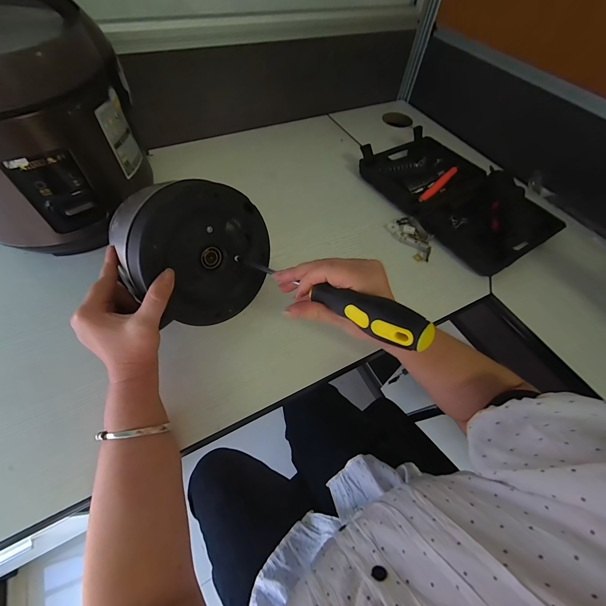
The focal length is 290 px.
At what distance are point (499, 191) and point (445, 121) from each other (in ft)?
1.20

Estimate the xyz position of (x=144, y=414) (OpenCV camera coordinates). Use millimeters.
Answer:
(-152, 106, 275)

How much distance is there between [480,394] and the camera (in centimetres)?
32.0

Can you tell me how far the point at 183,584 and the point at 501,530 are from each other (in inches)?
10.11

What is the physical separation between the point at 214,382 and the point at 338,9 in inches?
39.03

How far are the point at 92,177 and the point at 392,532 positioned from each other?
52.3cm

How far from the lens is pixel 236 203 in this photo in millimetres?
312

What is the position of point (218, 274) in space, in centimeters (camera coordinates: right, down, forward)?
(-9.6, -3.2, 32.5)

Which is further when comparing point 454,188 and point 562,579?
point 454,188

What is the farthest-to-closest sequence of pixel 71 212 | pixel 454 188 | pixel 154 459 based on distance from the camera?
pixel 454 188 > pixel 71 212 > pixel 154 459

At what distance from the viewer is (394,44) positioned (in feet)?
2.38

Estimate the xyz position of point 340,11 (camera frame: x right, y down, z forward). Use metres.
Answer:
(0.099, -0.770, 0.759)

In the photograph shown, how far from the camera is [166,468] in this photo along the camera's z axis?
276 mm

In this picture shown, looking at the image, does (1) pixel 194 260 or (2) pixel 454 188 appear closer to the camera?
(1) pixel 194 260

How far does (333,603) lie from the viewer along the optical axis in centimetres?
21.5

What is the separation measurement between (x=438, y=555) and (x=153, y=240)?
1.104 ft

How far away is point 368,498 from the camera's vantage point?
17.86 inches

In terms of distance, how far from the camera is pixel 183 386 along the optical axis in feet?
1.14

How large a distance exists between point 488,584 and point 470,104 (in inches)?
33.56

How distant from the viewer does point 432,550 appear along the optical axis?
21.3 cm

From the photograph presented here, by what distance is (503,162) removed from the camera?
675 mm

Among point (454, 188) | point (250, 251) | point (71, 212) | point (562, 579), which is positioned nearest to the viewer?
point (562, 579)

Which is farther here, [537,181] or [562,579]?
[537,181]
